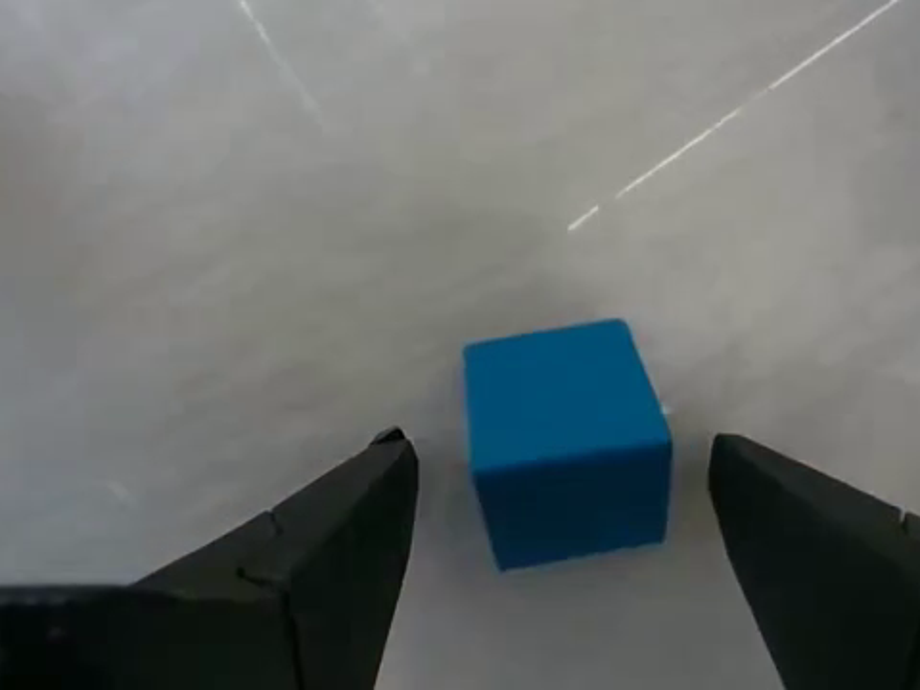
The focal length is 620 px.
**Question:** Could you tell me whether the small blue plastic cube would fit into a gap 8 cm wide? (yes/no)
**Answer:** yes

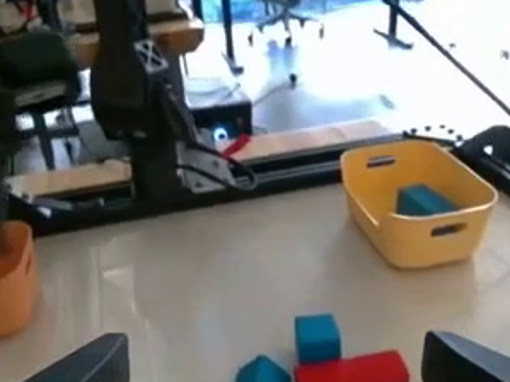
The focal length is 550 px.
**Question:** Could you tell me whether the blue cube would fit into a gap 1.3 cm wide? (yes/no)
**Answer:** no

